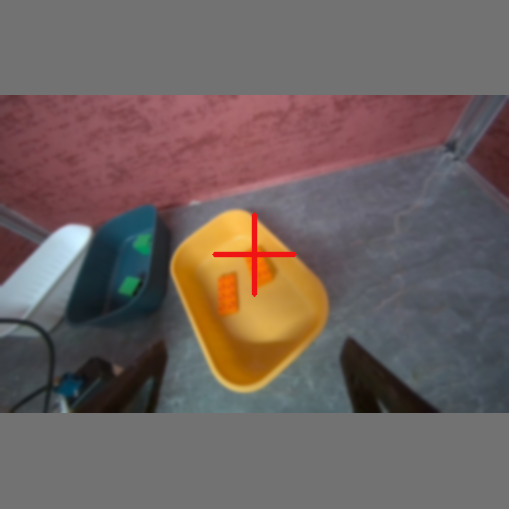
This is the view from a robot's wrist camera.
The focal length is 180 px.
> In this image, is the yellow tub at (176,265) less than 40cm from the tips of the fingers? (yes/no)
yes
